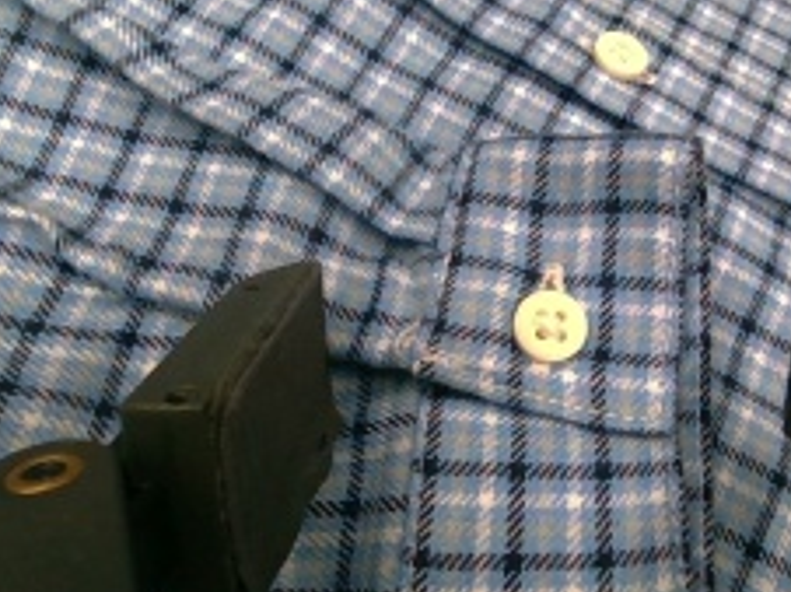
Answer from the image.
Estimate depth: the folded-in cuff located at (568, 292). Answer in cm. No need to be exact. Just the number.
11
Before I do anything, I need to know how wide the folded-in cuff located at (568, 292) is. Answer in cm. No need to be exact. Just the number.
3
